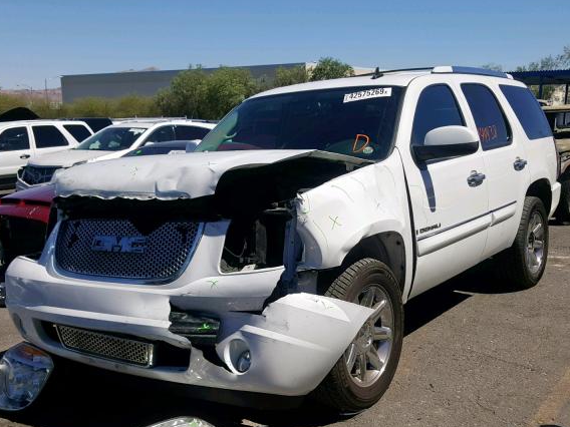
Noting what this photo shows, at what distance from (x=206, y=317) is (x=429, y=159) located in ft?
6.77

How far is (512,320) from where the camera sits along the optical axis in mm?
5679

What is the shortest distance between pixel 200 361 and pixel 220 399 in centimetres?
24

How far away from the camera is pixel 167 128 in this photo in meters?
13.6

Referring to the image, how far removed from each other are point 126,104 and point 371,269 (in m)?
55.0

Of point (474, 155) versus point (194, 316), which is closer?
point (194, 316)

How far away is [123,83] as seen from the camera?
3005 inches

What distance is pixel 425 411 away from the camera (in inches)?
155

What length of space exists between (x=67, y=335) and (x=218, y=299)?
3.17ft

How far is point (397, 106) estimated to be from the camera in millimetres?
4735

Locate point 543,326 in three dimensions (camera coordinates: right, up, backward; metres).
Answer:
(2.05, -0.90, -5.53)

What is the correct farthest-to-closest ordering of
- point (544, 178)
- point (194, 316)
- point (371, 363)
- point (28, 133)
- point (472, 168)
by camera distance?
1. point (28, 133)
2. point (544, 178)
3. point (472, 168)
4. point (371, 363)
5. point (194, 316)

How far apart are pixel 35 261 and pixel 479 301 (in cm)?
394

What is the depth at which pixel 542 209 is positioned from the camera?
6.55m

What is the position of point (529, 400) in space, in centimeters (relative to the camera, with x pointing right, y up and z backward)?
(143, -110, -408)

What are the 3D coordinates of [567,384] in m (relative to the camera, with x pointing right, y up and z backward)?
(1.76, -1.06, -4.33)

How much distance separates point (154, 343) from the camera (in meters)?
3.41

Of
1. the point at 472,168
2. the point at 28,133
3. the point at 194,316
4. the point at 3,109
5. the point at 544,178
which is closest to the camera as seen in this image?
the point at 194,316

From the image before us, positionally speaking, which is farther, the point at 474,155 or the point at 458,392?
the point at 474,155

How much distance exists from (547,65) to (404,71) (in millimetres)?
44254

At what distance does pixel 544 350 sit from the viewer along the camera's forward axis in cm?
496

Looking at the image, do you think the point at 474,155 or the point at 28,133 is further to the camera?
the point at 28,133

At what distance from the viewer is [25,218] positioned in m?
5.85
